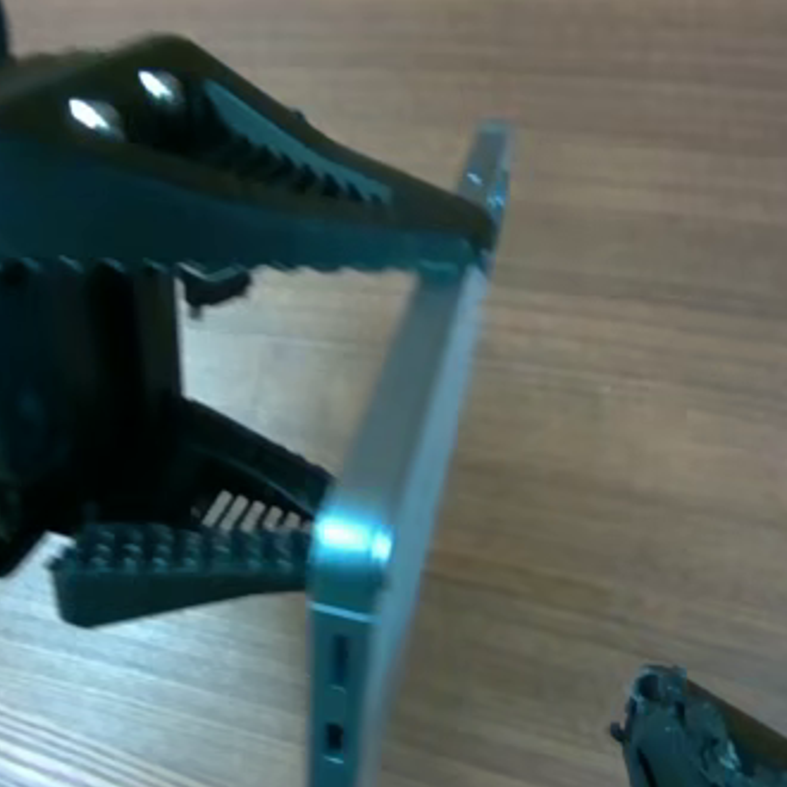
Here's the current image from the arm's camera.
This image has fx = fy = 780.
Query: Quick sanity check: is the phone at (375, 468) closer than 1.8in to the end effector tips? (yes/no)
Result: Yes
